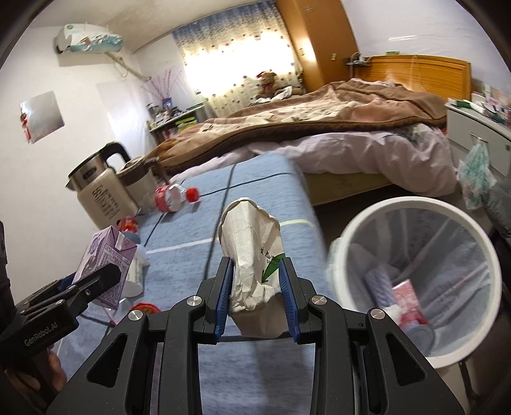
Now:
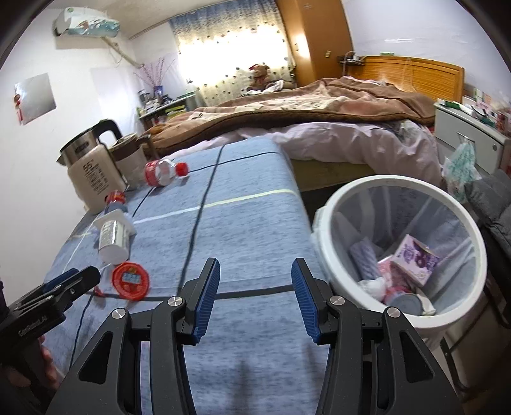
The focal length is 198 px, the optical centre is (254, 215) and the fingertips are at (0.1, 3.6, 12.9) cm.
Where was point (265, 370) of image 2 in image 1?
[276, 409]
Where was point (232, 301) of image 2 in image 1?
[246, 344]
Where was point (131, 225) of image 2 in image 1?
[144, 256]
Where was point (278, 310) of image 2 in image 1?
[290, 354]
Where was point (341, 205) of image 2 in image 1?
[357, 235]
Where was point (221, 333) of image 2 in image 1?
[236, 374]
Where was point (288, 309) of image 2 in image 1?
[300, 354]
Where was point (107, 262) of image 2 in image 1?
[121, 297]
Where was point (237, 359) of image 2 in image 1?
[250, 398]
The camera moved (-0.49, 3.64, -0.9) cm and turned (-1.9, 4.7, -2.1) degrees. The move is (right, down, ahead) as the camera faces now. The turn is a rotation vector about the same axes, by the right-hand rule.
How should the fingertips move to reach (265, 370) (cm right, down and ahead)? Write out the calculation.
In image 1: (276, 409)
Lens distortion: too large to triangulate
Estimated depth ≈ 11.3 cm
Right of the camera ≈ 0.9 cm
Down from the camera ≈ 11.6 cm
Offset = (right, down, depth) − fingertips = (0.9, 11.6, 11.3) − (0.1, 3.6, 12.9) = (0.8, 8.0, -1.6) cm
If I closed now, would that point be between the fingertips? no
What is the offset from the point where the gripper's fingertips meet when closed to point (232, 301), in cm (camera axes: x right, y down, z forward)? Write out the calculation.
In image 1: (246, 344)
Lens distortion: too large to triangulate
Estimated depth ≈ 16.7 cm
Right of the camera ≈ -2.0 cm
Down from the camera ≈ 7.8 cm
Offset = (right, down, depth) − fingertips = (-2.0, 7.8, 16.7) − (0.1, 3.6, 12.9) = (-2.1, 4.2, 3.8) cm
If I closed now, would that point be between the fingertips? no
